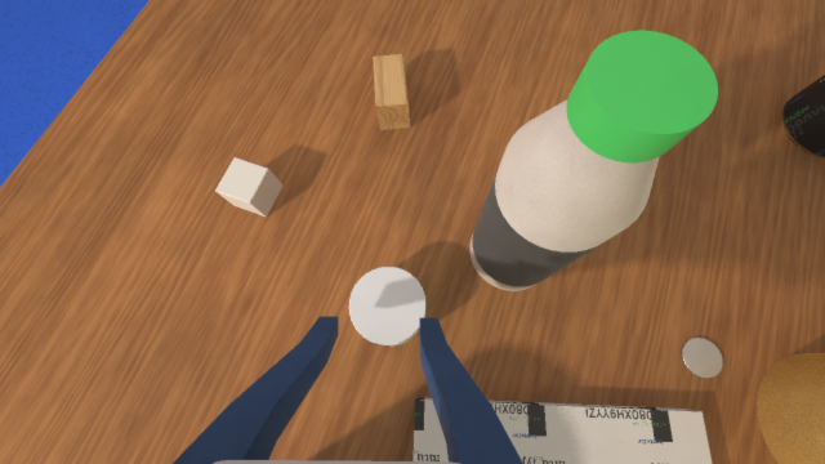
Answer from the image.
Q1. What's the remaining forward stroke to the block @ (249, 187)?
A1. 61 millimeters

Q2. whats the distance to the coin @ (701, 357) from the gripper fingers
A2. 183 millimeters

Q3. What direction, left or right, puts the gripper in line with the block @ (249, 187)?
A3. Left

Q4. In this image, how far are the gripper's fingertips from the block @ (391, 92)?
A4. 149 millimeters

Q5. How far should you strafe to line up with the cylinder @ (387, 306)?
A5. 3 millimeters right

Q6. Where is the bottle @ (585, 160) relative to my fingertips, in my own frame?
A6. 64 millimeters right; 79 millimeters up; 62 millimeters back

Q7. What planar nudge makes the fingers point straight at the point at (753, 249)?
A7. 227 millimeters right; 25 millimeters up

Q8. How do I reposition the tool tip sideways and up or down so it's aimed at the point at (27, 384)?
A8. 211 millimeters left; 51 millimeters down

